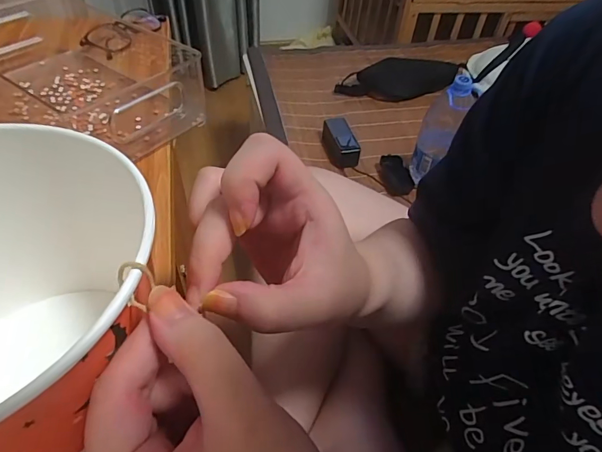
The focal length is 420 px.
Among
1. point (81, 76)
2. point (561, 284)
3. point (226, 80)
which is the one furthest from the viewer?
point (226, 80)

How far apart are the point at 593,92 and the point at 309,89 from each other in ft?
3.181

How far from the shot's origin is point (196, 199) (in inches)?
8.28

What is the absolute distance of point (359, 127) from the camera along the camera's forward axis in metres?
1.038

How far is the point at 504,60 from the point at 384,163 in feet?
1.687

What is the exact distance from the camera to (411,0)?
128.3cm

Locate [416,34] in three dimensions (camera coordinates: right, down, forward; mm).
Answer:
(376, -625, 1356)

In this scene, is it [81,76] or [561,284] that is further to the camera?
[81,76]

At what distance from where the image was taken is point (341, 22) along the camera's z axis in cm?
180.4

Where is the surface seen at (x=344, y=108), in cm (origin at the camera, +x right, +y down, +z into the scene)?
(11.5, -30.8, 109.0)

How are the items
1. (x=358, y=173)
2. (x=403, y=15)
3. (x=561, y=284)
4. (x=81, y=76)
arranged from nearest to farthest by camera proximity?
1. (x=561, y=284)
2. (x=81, y=76)
3. (x=358, y=173)
4. (x=403, y=15)

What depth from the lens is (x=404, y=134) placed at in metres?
1.028

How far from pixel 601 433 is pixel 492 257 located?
12.4cm

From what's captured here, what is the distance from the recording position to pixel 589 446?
261mm

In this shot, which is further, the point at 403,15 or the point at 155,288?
the point at 403,15

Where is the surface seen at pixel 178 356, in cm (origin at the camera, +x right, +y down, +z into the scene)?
(-4.4, 4.7, 15.0)

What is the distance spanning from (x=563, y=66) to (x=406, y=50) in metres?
1.141

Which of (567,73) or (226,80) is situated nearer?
(567,73)

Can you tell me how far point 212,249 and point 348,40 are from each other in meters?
1.979

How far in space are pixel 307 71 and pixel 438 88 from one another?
37.3cm

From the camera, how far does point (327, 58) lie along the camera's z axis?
1.250m

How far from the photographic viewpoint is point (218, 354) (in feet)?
0.500

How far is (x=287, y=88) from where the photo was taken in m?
1.146
